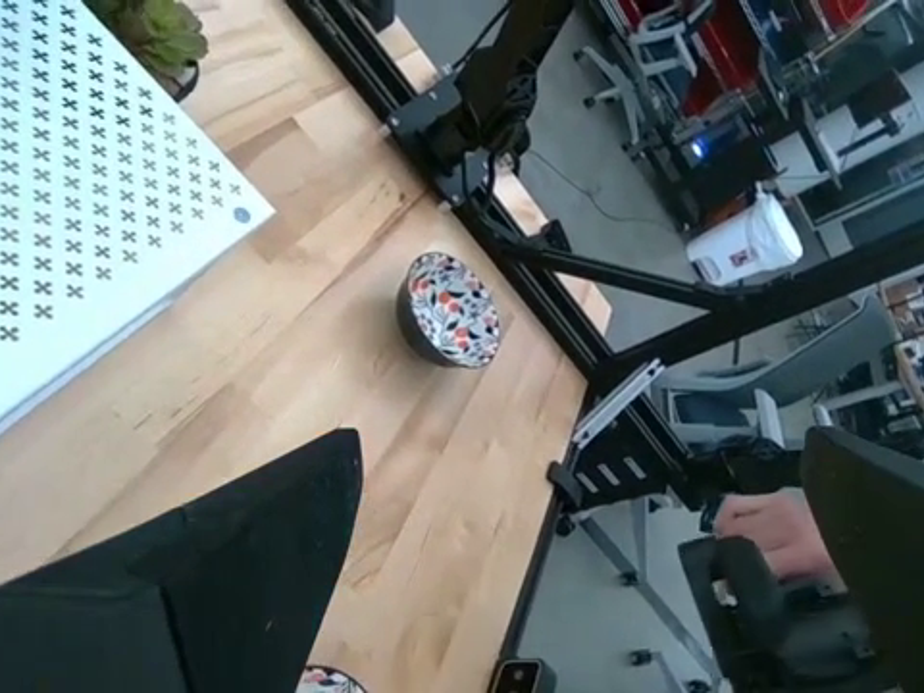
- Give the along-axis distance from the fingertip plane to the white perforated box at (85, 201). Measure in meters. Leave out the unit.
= 0.201
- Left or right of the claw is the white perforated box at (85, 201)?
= left
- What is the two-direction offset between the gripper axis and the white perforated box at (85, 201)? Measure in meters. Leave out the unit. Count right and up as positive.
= -0.222, 0.023
